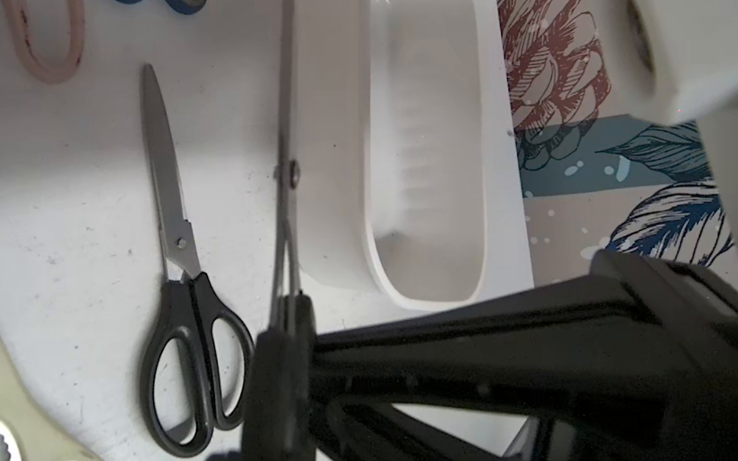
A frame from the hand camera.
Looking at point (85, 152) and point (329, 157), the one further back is point (329, 157).
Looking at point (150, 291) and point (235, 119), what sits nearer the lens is point (150, 291).
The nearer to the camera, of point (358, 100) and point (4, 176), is point (4, 176).
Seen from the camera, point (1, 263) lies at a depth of 17.4 centimetres.
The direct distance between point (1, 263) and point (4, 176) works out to 3.1 centimetres.
